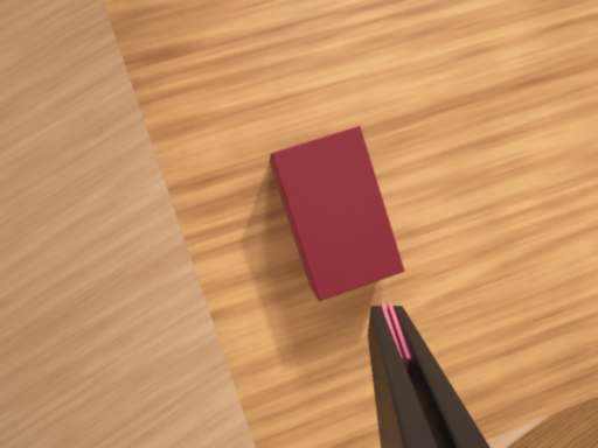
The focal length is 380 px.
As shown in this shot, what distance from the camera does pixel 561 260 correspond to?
257 mm

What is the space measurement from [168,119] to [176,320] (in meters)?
0.123

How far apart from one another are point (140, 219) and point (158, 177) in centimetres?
2.8

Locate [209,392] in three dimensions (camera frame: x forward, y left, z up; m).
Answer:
(0.237, 0.056, -0.106)

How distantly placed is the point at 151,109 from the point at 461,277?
224 mm

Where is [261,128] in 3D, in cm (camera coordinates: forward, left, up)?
(23.4, 2.4, 5.9)

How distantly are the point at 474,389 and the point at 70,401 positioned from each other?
10.14 inches

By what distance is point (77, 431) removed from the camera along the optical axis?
22.9 cm

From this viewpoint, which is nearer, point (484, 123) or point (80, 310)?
point (80, 310)

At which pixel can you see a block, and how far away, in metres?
[336,212], 0.202 metres

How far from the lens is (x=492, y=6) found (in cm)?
24.6

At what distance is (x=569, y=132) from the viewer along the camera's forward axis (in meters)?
0.255

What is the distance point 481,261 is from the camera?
25.2 centimetres

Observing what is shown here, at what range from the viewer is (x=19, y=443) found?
22.6cm

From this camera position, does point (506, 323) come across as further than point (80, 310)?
Yes

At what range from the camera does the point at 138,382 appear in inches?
9.13

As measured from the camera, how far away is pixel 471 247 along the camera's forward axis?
25.1 centimetres
